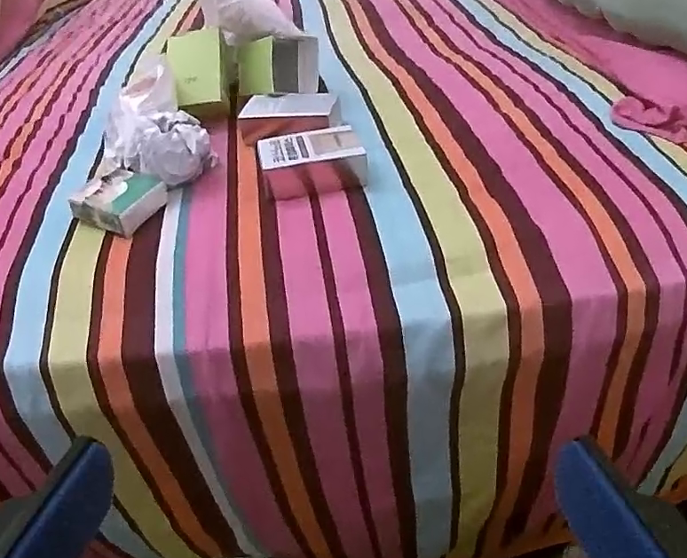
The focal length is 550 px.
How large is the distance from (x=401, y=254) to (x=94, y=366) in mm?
215

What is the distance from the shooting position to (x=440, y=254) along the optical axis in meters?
0.359

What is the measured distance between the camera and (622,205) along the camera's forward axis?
15.02 inches

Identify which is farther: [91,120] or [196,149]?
[91,120]

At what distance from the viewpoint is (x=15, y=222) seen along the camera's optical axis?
420 mm

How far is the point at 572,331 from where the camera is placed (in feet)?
1.097

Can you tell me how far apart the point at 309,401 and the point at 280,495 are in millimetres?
104

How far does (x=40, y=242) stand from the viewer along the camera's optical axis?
394 mm

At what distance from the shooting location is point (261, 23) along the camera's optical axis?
477 mm

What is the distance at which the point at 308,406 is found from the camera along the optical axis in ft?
1.104

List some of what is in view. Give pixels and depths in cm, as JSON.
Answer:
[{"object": "crumpled paper", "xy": [172, 148], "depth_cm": 40.1}, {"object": "silver box", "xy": [313, 157], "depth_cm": 39.7}]

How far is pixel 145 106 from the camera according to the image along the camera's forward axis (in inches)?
17.56

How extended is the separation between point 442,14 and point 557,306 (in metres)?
0.603

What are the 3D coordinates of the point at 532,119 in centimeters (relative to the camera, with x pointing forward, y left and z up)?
(48.8, -18.2, 15.5)

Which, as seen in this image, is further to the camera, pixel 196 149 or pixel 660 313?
pixel 196 149

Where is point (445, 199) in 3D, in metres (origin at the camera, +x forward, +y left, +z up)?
(0.397, -0.076, 0.060)

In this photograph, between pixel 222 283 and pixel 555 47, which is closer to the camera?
pixel 222 283

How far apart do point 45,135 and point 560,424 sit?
59.8cm
